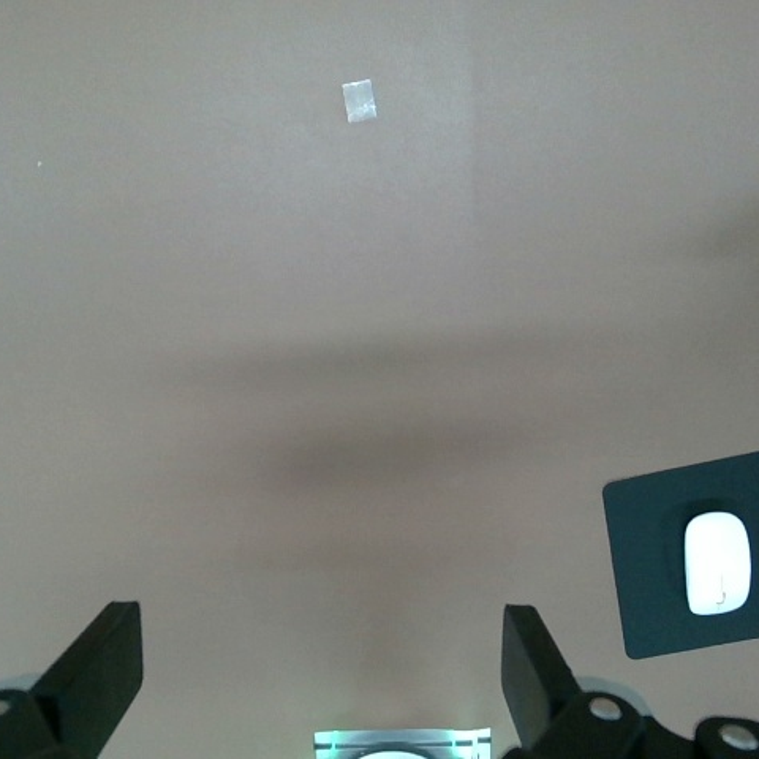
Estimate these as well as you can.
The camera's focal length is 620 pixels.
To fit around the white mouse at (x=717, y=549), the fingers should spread 6.0 centimetres.
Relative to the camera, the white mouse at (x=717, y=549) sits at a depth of 58.0 centimetres.
